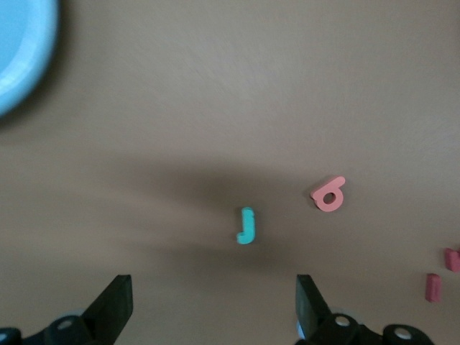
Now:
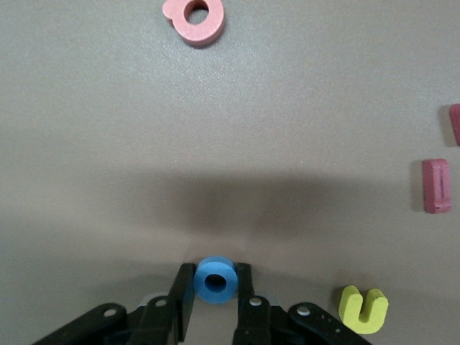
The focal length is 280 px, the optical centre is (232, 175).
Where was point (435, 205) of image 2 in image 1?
[431, 298]
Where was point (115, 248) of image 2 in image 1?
[257, 306]
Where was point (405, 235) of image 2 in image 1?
[413, 310]
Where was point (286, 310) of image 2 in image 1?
on the gripper
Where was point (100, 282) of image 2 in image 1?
[244, 324]
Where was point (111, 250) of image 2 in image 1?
[254, 307]
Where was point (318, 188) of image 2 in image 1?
[371, 283]
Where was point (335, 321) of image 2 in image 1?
on the gripper
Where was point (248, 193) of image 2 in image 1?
[335, 283]
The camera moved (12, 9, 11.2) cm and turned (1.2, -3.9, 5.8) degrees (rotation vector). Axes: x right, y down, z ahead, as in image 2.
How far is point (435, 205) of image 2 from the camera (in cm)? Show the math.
Same point in image 1: (431, 298)
Lens distortion: small
Corrected for the turn = (431, 298) rotated by (-1.2, 3.9, -5.8) degrees = (476, 289)
Parallax in y = 289 − 205 = 84 px
Pixels from centre = 289 − 175 = 114 px
Depth = (focal length × move down − pixels from centre × move ahead) / parallax = (280 × 9 − 114 × 11.2) / 84 = (2520 − 1276.8) / 84 = 1243.2 / 84 = 14.8 cm
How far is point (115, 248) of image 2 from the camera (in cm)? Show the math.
Same point in image 1: (257, 306)
Lens distortion: small
Corrected for the turn = (257, 306) rotated by (-1.2, 3.9, -5.8) degrees = (290, 310)
Parallax in x = 290 − 115 = 175 px
Pixels from centre = 290 − 232 = 58 px
Depth = (focal length × move right − pixels from centre × move ahead) / parallax = (280 × 12 − 58 × 11.2) / 175 = (3360 − 649.6) / 175 = 2710.4 / 175 = 15.5 cm
